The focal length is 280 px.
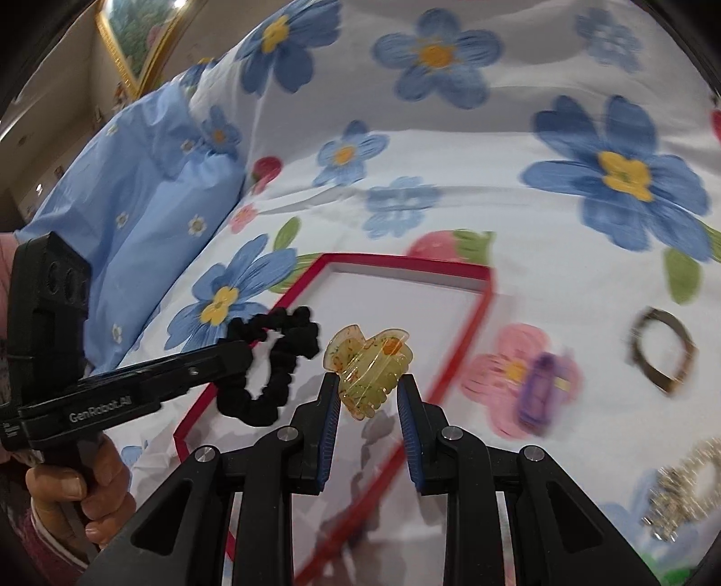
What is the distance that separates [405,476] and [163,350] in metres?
0.447

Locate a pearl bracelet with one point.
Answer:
[685,487]

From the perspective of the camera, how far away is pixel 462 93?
27.6cm

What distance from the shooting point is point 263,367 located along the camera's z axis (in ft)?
0.884

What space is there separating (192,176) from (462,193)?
0.637 m

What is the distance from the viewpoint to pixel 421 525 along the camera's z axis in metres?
0.124

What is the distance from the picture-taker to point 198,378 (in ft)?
0.387

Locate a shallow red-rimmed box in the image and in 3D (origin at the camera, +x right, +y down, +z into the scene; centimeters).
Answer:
[405,263], at (3.7, -4.4, 26.1)

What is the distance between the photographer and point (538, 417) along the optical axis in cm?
13.2

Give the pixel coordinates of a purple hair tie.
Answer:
(539, 392)

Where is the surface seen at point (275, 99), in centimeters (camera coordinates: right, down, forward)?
(-17.3, -40.0, 39.7)

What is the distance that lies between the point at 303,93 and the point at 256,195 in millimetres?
259

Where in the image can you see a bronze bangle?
(665, 357)

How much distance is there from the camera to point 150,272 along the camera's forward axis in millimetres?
480

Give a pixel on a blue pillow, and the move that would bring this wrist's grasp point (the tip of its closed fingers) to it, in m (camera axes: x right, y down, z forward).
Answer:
[148,190], offset (-0.618, -0.373, 0.421)

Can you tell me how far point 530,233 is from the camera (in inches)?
8.69

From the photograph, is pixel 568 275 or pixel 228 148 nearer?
pixel 568 275

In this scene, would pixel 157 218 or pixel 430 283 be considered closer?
pixel 430 283

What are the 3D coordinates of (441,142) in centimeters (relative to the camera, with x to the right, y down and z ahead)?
(10.7, -23.7, 33.3)

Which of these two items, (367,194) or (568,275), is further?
(367,194)

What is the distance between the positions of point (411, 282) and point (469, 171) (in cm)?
17.5

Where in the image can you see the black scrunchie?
[274, 361]

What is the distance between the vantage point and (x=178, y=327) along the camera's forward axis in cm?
40.8
